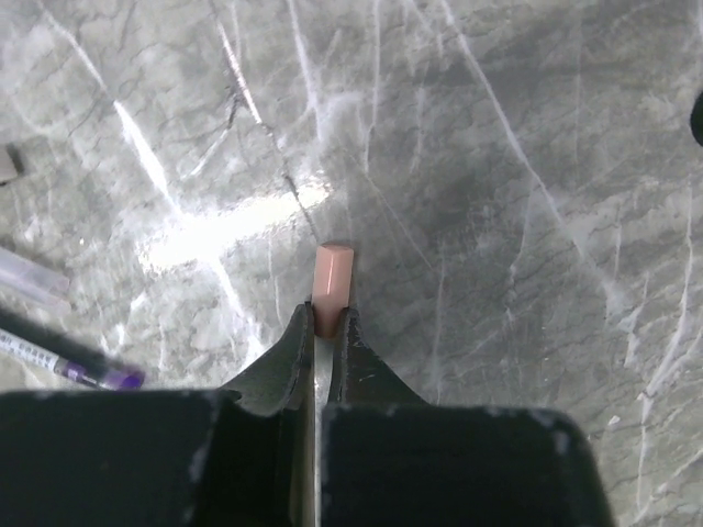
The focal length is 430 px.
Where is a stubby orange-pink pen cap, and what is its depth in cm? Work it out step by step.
Location: (332, 280)
Edge pixels: (313, 288), (349, 292)
Size in the image = sqrt((349 - 313)^2 + (292 - 288)^2) = 36 px
Real size ≈ 1.2 cm
Distance = focal length * real size / size in the image = 430 * 1.2 / 36 = 14.3 cm
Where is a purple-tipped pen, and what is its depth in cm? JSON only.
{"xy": [67, 365], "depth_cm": 15.5}
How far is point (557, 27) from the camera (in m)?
0.132
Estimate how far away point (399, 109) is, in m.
0.139
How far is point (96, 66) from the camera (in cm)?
13.9
